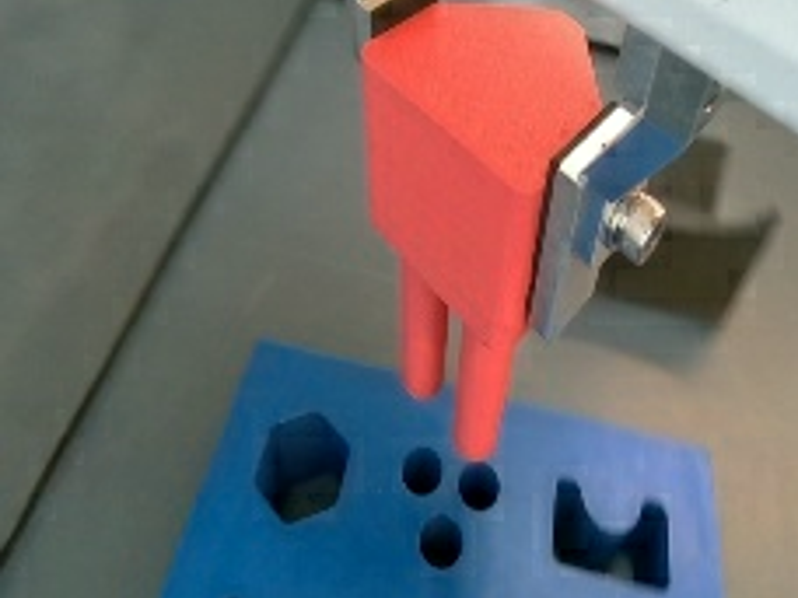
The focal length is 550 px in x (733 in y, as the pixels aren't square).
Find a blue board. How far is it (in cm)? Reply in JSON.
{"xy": [558, 596], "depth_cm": 22.8}
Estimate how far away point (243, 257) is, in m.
0.37
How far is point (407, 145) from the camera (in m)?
0.12
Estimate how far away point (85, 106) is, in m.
0.34
